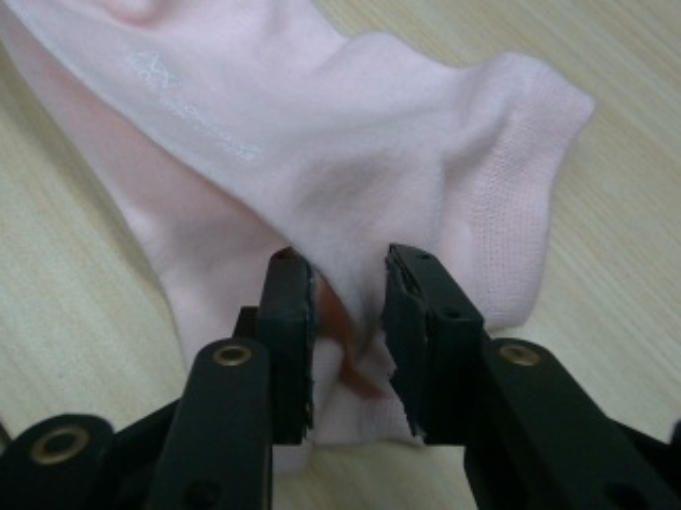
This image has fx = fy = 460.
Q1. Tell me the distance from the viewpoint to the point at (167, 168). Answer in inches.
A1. roughly 3.9 in

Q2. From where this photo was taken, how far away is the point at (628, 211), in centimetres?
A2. roughly 14.0 cm

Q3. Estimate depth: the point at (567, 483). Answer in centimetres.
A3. roughly 4.8 cm

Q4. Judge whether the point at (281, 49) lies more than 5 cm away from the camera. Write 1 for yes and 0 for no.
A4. 1

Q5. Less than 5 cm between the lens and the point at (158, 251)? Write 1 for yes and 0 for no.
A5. 0

